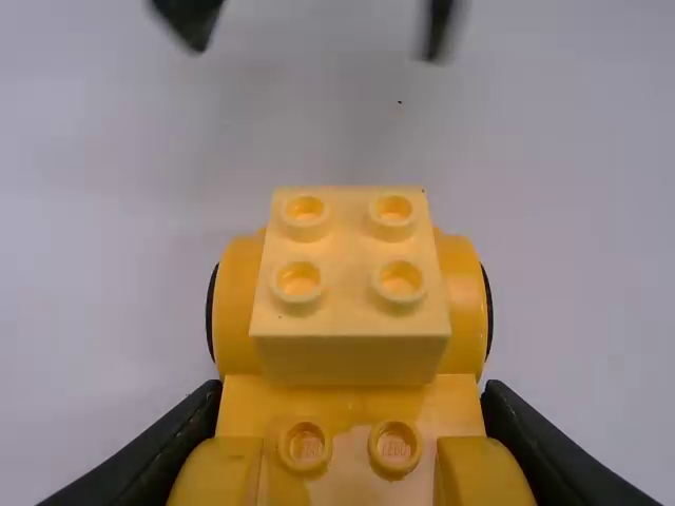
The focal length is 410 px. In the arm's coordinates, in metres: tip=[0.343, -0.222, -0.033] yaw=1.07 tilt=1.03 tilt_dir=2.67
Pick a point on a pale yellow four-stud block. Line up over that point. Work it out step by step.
Pale yellow four-stud block: pixel (348, 353)
Going straight down, the gripper lands at: (348, 406)
Gap right in the picture ≈ 0.002 m
Gap up in the picture ≈ 0.001 m
Picture right, in the arm's axes = (cos(yaw), sin(yaw)) = (cos(1.07), sin(1.07)) = (0.480, 0.877)
Picture up, in the arm's axes = (-sin(yaw), cos(yaw)) = (-0.877, 0.480)
Move = gap right · picture right + gap up · picture up = 0.002 · (0.480, 0.877) + 0.001 · (-0.877, 0.480) = (0.000, 0.002) m
Goal = tip + move = (0.343, -0.222) + (0.000, 0.002) = (0.343, -0.220) m
Length of the move = √(0.000² + 0.002²) = 0.002 m
Lined up before the move (within 0.02 m)? 0.002 < 0.02, so yes
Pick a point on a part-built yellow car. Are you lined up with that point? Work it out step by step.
Part-built yellow car: pixel (348, 405)
Going straight down, the gripper lands at: (348, 406)
Gap right in the picture ≈ 0.001 m
Gap up in the picture ≈ -0.004 m
Picture right, in the arm's axes = (cos(yaw), sin(yaw)) = (cos(1.07), sin(1.07)) = (0.480, 0.877)
Picture up, in the arm's axes = (-sin(yaw), cos(yaw)) = (-0.877, 0.480)
Move = gap right · picture right + gap up · picture up = 0.001 · (0.480, 0.877) + (-0.004) · (-0.877, 0.480) = (0.004, -0.001) m
Goal = tip + move = (0.343, -0.222) + (0.004, -0.001) = (0.347, -0.223) m
Length of the move = √(0.004² + (-0.001)²) = 0.004 m
Lined up (within 0.02 m)? 0.004 < 0.02, so yes
